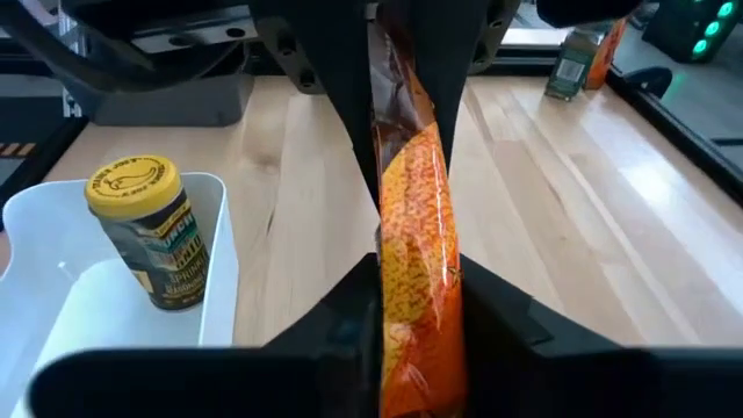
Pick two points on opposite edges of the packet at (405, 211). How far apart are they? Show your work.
Real size ≈ 1.7 cm
Endpoints: (380, 212), (452, 210)
Apparent size = √((452 - 380)² + (212 - 210)²) = 72 px
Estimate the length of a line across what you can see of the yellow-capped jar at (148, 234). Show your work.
Real size ≈ 4.8 cm
Endpoints: (116, 247), (193, 218)
Apparent size = √((193 - 116)² + (247 - 218)²) = 82 px
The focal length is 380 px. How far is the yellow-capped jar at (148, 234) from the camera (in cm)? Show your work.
Distance from the camera = focal length × real size / apparent size = 380 × 4.8 / 82 = 22.2 cm
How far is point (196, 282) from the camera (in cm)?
26.7
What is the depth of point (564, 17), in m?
0.141
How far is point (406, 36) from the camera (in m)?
0.104
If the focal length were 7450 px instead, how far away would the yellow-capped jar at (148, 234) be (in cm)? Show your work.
Distance from the camera = focal length × real size / apparent size = 7450 × 4.8 / 82 = 436.1 cm
